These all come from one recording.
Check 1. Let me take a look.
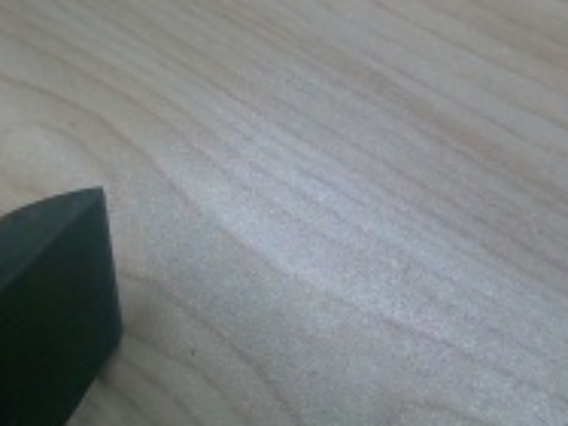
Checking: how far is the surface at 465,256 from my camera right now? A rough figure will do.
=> 88 mm
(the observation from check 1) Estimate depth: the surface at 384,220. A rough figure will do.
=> 91 mm
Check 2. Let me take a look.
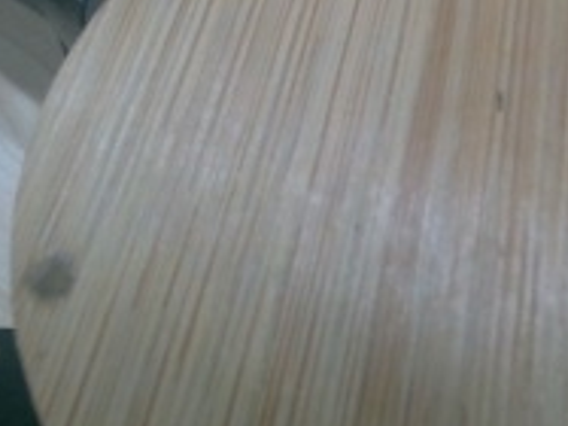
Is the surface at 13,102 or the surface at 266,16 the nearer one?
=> the surface at 266,16
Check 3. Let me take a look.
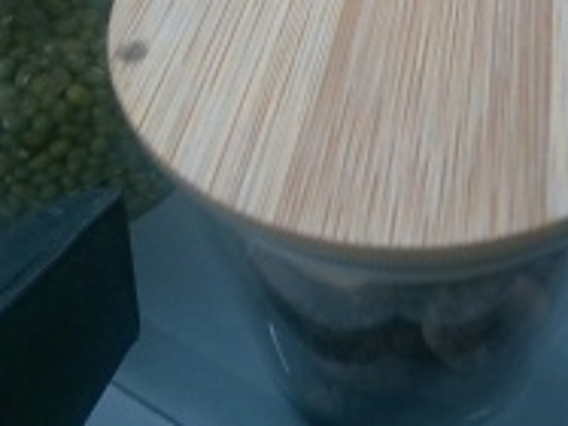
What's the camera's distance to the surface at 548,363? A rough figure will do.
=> 128 mm
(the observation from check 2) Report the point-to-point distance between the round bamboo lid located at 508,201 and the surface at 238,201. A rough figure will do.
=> 24 mm
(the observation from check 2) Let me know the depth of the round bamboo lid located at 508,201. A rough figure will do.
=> 56 mm
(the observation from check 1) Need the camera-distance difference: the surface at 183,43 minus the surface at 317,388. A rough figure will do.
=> 26 mm
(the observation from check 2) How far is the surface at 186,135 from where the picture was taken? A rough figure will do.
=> 64 mm
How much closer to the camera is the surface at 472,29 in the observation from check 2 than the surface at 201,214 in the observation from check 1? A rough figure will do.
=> 34 mm
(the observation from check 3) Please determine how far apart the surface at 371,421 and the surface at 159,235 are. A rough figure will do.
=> 68 mm
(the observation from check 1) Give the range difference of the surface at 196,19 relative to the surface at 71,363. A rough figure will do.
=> 41 mm
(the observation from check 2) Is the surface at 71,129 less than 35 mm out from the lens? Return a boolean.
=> false
